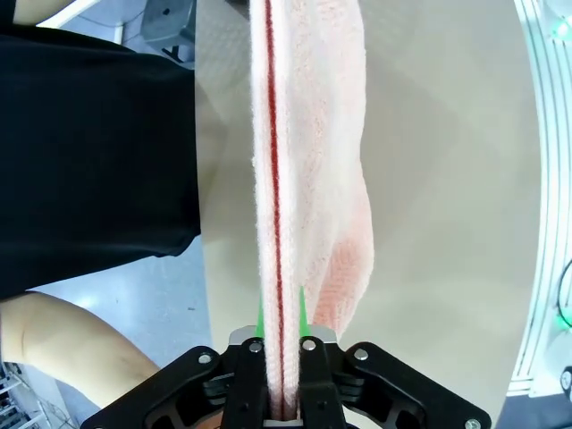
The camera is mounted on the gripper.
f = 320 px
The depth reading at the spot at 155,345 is 1.86 m.
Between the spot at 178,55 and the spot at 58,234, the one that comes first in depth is the spot at 58,234.
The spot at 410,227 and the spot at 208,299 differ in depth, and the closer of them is the spot at 410,227.
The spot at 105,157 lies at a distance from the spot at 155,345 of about 1.81 m.
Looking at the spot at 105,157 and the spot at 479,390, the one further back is the spot at 479,390.
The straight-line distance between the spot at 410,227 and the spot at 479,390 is 0.35 m.
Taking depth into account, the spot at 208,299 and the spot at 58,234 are 0.33 m apart.
